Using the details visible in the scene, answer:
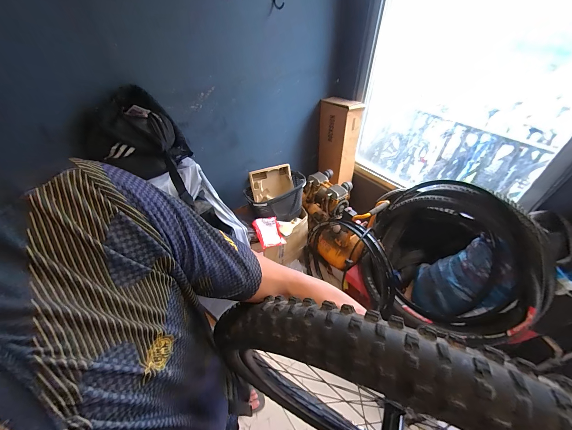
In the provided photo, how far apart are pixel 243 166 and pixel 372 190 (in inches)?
36.99

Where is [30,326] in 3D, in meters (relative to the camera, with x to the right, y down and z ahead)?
(-0.152, 0.066, 0.147)

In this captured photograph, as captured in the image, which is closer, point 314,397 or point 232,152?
point 314,397

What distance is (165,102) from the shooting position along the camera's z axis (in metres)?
1.032

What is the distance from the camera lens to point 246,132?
4.318ft

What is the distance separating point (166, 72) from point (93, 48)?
0.222 m

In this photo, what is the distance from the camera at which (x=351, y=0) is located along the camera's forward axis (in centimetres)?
121.8

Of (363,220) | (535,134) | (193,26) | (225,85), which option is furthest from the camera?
(535,134)

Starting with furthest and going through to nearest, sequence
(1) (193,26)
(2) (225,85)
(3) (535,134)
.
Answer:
(3) (535,134)
(2) (225,85)
(1) (193,26)

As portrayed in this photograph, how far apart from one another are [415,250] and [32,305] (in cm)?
159.3

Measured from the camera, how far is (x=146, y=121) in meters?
0.894

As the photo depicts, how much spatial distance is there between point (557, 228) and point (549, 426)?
4.064 feet

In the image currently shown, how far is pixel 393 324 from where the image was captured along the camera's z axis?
227 mm

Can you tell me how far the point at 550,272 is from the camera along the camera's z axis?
0.861 m

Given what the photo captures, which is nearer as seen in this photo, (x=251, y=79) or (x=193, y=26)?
(x=193, y=26)

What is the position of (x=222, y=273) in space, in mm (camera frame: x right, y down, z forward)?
(-71, 65, 278)

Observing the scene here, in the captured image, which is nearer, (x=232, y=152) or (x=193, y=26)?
(x=193, y=26)

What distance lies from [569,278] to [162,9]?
1.620 meters

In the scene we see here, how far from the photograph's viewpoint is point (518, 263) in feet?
3.047

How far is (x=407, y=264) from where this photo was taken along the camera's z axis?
145.3 cm

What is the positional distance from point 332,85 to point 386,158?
45.59 inches

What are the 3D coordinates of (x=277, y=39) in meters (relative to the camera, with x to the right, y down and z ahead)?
(-0.040, -0.849, 1.201)

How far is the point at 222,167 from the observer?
1364mm
